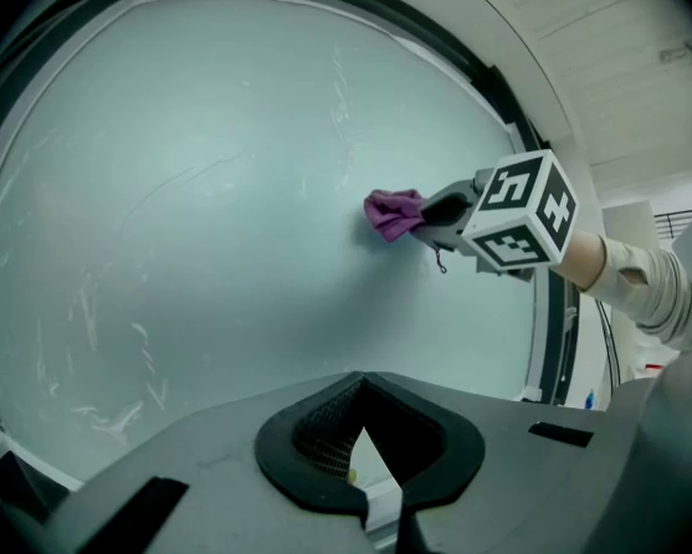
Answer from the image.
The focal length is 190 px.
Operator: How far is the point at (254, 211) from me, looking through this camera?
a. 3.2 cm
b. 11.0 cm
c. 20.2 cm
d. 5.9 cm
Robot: c. 20.2 cm
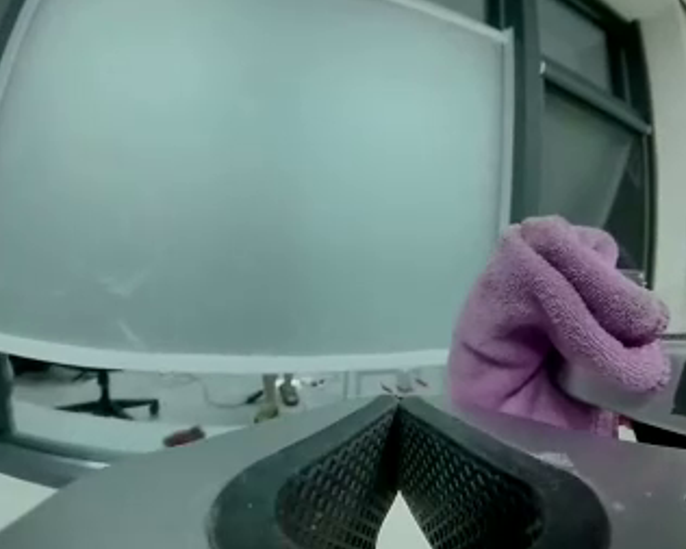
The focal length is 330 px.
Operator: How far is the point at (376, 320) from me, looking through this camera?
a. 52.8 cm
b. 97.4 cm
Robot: b. 97.4 cm
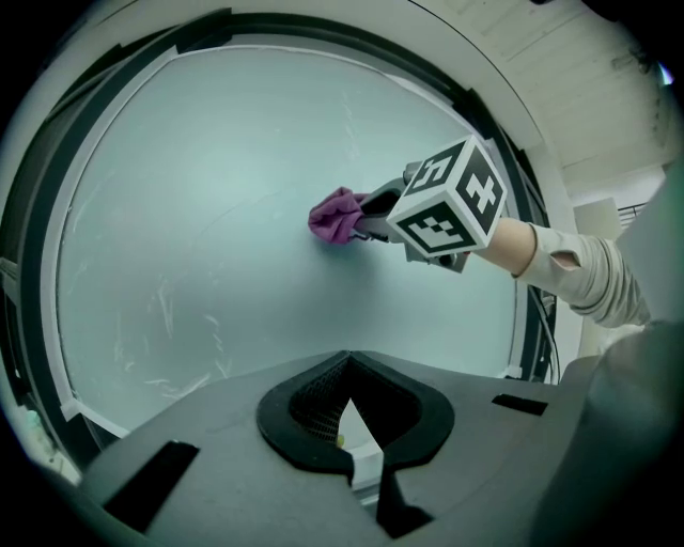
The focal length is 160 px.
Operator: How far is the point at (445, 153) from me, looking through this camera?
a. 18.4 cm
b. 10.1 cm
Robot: b. 10.1 cm
